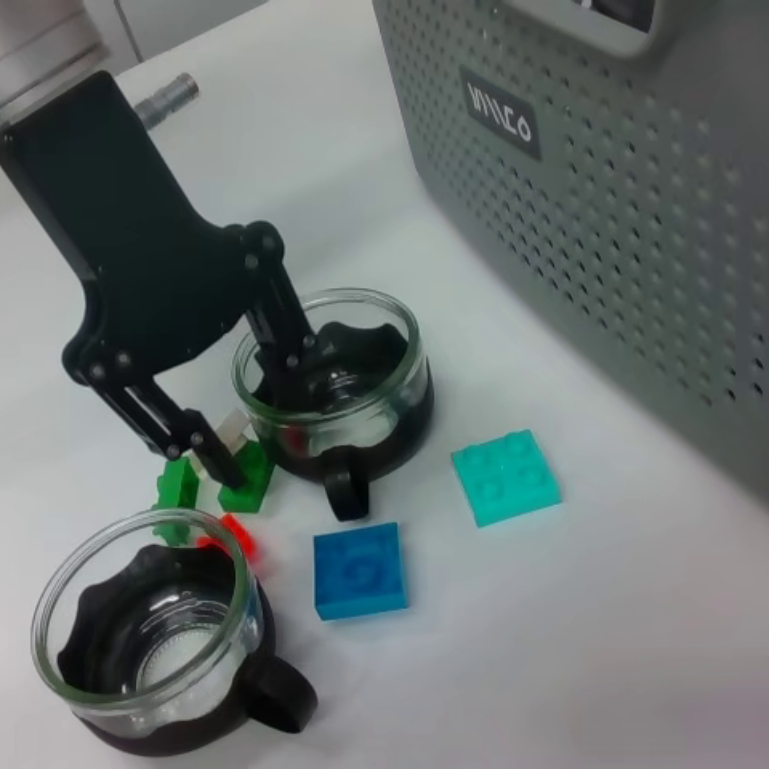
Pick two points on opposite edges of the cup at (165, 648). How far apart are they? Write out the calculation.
True size ≈ 7.0 cm
Opposite edges: (65, 700), (265, 598)
Size in the image = sqrt((265 - 65)^2 + (700 - 598)^2) = 225 px
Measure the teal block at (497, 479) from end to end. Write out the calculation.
True size ≈ 3.1 cm
Opposite edges: (465, 490), (546, 464)
Size in the image = sqrt((546 - 465)^2 + (490 - 464)^2) = 85 px
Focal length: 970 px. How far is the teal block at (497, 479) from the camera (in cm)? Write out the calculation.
Depth = focal length * true size / size in the image = 970 * 3.1 / 85 = 35.4 cm
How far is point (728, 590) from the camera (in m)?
0.32
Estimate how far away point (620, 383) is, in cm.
37.6
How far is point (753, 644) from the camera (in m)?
0.30
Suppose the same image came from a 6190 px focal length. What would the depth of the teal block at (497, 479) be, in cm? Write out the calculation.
Depth = focal length * true size / size in the image = 6190 * 3.1 / 85 = 225.8 cm
